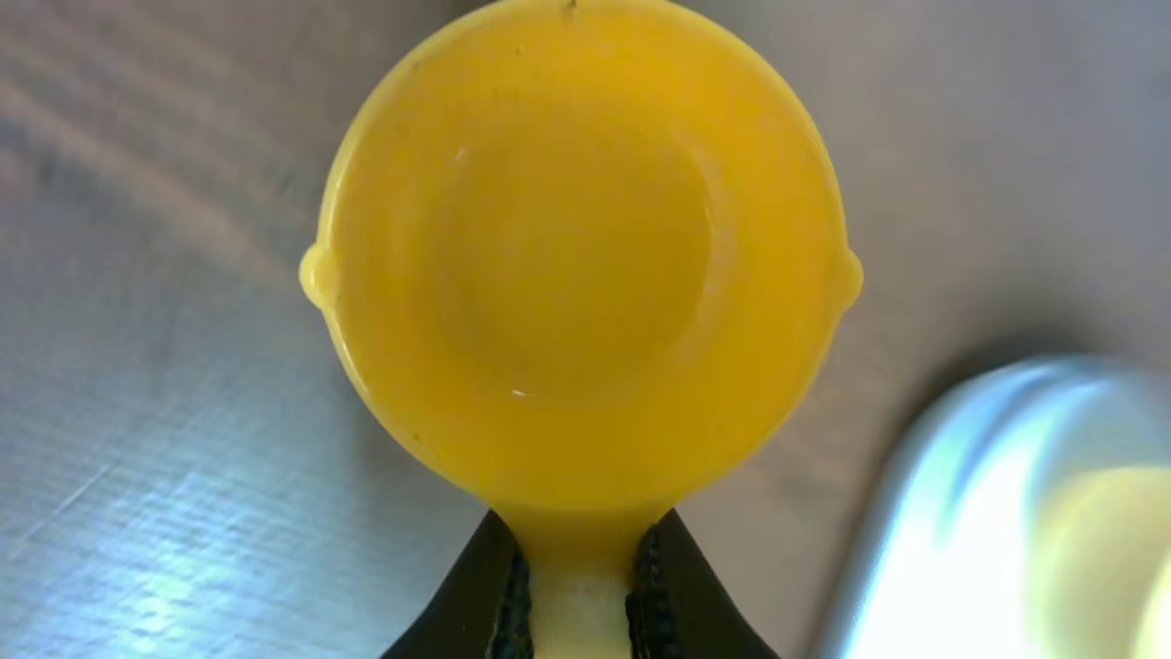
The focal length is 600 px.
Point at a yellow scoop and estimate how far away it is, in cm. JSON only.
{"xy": [582, 275], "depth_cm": 9.7}
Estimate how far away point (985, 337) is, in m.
0.240
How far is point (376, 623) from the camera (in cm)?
16.0
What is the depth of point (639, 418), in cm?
9.2
